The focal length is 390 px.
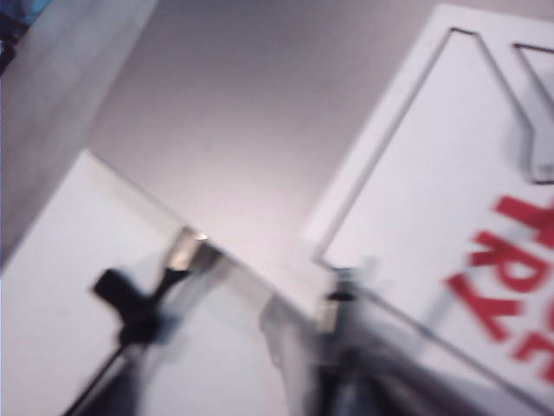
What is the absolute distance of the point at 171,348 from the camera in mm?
145

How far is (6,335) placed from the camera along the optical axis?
20.3 cm

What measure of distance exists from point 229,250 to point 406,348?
6.0cm

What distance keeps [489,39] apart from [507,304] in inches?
2.67

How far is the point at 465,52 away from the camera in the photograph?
10.6cm

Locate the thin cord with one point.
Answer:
[131,308]

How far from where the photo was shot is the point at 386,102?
0.113m

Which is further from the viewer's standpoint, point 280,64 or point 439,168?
point 280,64

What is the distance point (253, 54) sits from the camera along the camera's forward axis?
14.2 centimetres

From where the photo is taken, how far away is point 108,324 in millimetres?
168

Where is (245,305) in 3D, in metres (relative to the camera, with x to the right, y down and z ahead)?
(-0.013, 0.032, 0.132)

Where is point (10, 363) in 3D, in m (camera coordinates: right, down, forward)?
(-0.136, 0.077, 0.195)

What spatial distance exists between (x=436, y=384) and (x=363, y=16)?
10.6 centimetres

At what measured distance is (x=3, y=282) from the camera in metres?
0.216

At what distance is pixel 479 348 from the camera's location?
0.288ft

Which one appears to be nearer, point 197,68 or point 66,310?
point 197,68

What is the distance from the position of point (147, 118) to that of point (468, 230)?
12.7cm

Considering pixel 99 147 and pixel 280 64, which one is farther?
pixel 99 147
